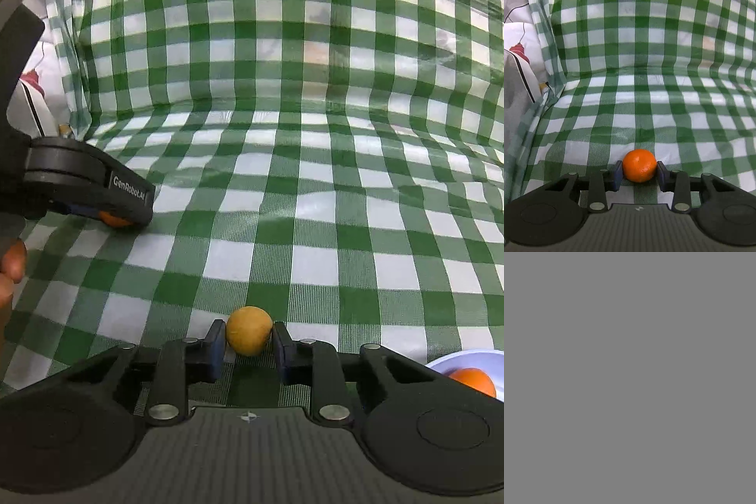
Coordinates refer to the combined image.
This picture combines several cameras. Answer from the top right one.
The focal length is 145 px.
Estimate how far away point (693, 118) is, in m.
0.231
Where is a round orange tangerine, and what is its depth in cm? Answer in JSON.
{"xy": [639, 168], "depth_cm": 13.9}
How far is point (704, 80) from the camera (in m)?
0.303
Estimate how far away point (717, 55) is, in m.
0.280
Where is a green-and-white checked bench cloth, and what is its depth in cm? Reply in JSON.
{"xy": [664, 108], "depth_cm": 24.3}
